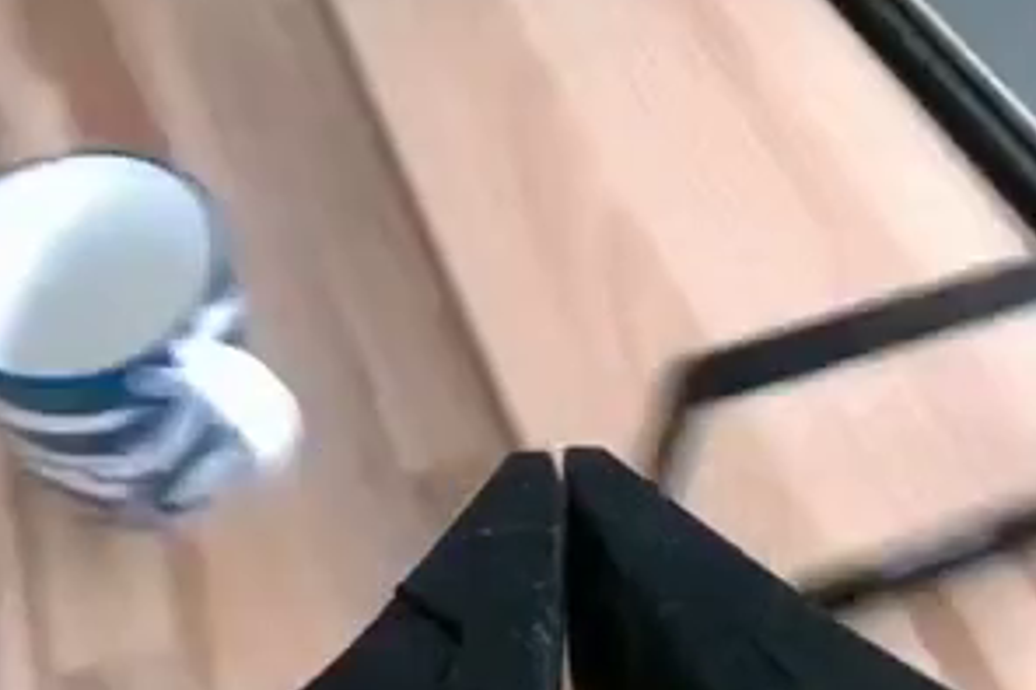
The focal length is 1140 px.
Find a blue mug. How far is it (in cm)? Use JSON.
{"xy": [78, 285], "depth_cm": 34.1}
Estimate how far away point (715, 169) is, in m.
0.421
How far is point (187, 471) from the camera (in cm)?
34.9
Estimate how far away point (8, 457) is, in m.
0.398
